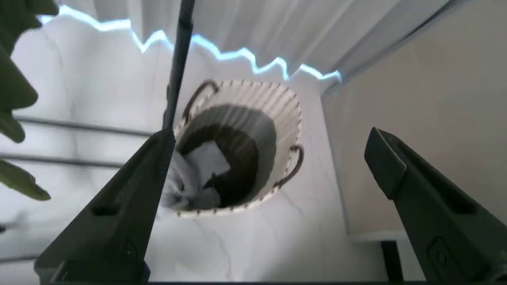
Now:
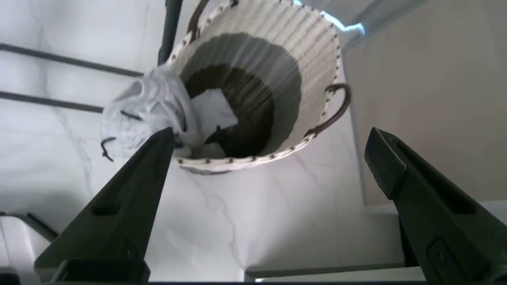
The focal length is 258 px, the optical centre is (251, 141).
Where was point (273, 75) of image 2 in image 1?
[256, 130]
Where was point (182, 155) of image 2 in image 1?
[181, 207]
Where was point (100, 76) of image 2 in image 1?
[117, 138]
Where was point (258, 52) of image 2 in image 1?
[241, 115]
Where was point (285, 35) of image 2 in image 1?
[261, 102]
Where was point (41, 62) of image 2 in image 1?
[73, 131]
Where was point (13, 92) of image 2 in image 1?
[52, 157]
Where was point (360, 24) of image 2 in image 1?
[337, 72]
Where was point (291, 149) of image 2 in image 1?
[261, 199]
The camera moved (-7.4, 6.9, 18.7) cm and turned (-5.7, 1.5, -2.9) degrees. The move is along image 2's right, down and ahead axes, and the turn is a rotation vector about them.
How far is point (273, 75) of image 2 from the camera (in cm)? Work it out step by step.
In image 1: (256, 130)
Lens distortion: small
Corrected for the turn = (256, 130) rotated by (5.7, -1.5, 2.9) degrees = (250, 104)
Parallax in y = 104 - 75 = 29 px
Pixels from centre = 104 - 141 = -37 px
Depth = (focal length * move down - pixels from centre * move ahead) / parallax = (258 * 6.9 - (-37) * 18.7) / 29 = (1780.2 - (-691.9)) / 29 = 2472.1 / 29 = 85.2 cm
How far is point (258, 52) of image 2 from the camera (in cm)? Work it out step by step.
In image 1: (241, 115)
Lens distortion: small
Corrected for the turn = (241, 115) rotated by (5.7, -1.5, 2.9) degrees = (236, 88)
Parallax in y = 88 - 52 = 36 px
Pixels from centre = 88 - 141 = -53 px
Depth = (focal length * move down - pixels from centre * move ahead) / parallax = (258 * 6.9 - (-53) * 18.7) / 36 = (1780.2 - (-991.1)) / 36 = 2771.3 / 36 = 77.0 cm
